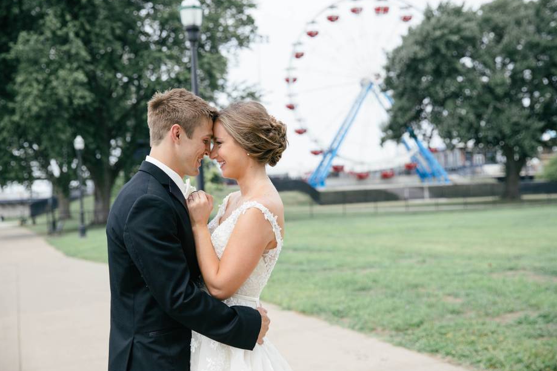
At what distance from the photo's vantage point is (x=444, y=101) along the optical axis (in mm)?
34804

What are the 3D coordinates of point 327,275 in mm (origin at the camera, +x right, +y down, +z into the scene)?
(875, 1610, 10164)

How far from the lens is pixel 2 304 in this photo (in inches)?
369

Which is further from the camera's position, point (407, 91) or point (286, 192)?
point (286, 192)

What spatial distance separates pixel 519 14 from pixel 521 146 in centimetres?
822

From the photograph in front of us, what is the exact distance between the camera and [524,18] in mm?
35268

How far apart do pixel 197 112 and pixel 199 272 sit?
704 mm

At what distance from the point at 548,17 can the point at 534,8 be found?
1052mm

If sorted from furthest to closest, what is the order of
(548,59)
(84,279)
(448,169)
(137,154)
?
(448,169) → (548,59) → (137,154) → (84,279)

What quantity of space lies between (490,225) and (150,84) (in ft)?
50.2

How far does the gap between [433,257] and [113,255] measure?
420 inches

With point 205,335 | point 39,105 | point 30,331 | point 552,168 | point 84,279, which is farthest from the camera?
point 552,168

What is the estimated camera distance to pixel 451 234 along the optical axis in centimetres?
1733

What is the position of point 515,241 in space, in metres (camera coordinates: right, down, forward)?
(6.10, 1.44, 14.67)

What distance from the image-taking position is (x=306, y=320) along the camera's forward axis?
279 inches

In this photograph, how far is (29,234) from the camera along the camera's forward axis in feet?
95.1

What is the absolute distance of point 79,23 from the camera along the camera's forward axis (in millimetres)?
24814

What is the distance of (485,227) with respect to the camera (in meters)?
19.2

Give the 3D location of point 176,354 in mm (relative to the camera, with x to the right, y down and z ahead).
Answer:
(-431, 714, 2401)

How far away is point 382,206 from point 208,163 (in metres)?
18.1

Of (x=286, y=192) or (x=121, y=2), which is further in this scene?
(x=286, y=192)

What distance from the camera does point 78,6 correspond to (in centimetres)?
2566

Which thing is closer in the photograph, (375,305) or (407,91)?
(375,305)
